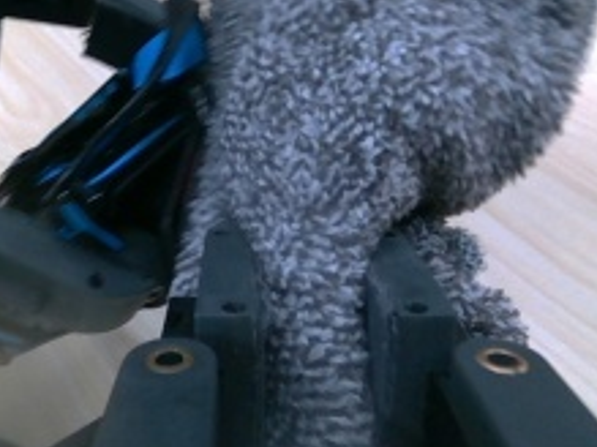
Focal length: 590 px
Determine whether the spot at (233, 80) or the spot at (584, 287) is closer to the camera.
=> the spot at (233, 80)
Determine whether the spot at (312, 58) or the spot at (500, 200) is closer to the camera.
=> the spot at (312, 58)
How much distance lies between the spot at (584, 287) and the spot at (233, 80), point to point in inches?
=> 7.6 inches
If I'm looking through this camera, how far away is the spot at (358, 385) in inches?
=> 3.3 inches
